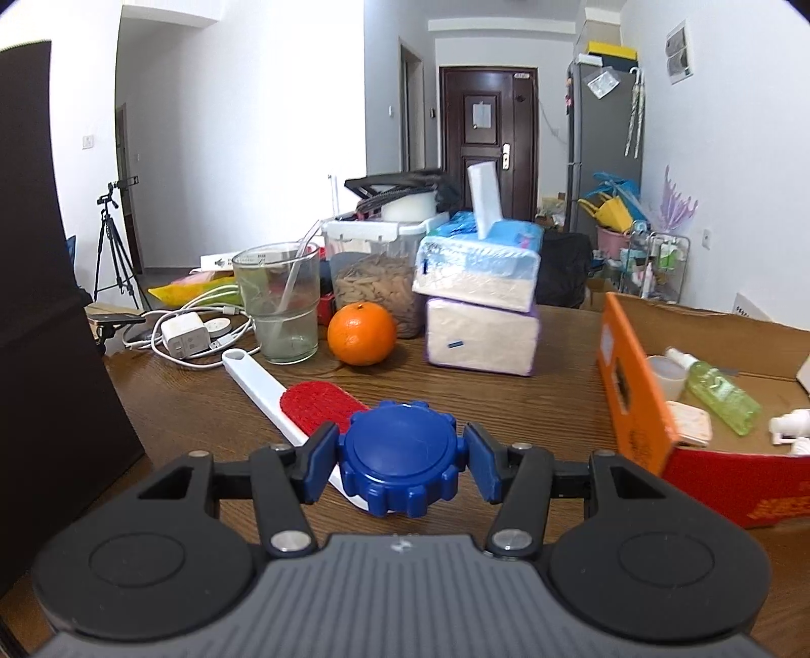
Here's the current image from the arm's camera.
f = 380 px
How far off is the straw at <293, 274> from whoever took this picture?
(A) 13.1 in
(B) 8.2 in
A

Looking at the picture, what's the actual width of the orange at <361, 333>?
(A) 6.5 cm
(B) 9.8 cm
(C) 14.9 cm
A

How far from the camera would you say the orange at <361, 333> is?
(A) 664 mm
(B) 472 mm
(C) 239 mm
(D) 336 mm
D

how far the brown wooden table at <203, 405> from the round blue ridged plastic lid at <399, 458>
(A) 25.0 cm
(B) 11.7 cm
A

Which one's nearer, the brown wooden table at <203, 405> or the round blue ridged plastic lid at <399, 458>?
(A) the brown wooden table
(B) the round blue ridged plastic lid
B

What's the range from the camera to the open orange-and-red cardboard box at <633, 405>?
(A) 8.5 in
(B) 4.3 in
A

